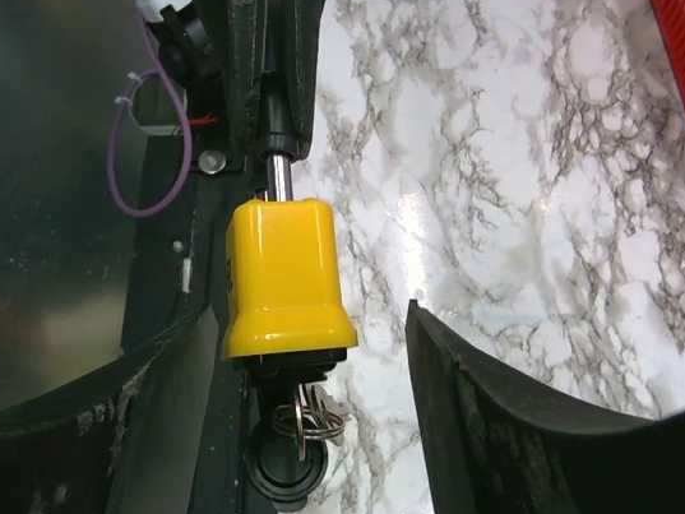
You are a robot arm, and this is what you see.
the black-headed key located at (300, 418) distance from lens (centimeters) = 12
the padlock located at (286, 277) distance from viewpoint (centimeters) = 11
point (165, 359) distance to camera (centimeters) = 11
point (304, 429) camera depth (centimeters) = 12
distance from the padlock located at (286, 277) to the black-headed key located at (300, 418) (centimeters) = 3
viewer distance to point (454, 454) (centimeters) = 10
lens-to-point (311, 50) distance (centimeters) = 12
